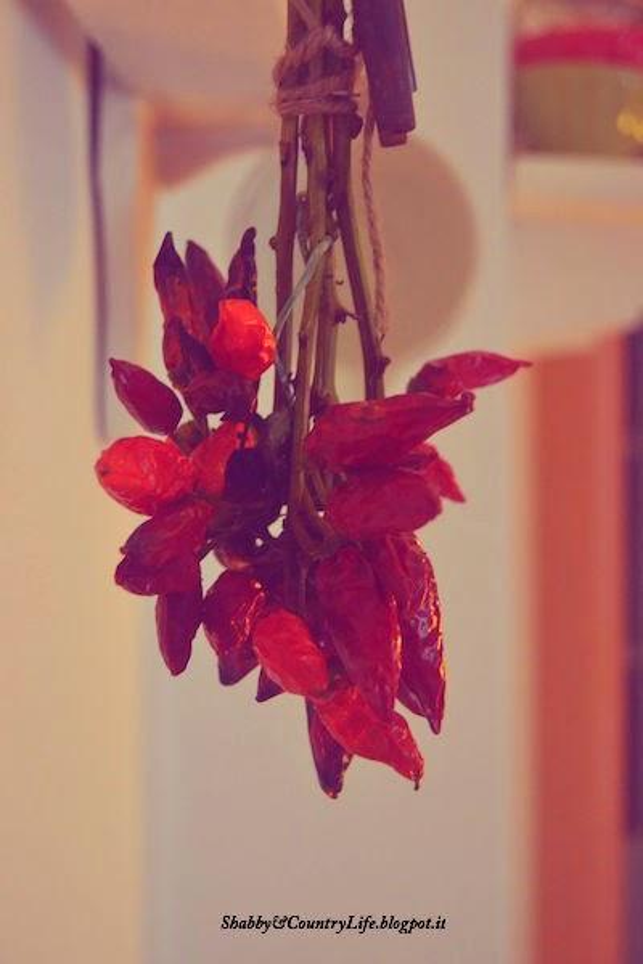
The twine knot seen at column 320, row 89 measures 2.0 cm across.
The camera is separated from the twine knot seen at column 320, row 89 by 38.7 cm.
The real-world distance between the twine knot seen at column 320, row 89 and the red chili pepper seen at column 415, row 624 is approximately 13.0 cm.
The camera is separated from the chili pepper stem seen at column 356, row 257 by 39.3 cm.
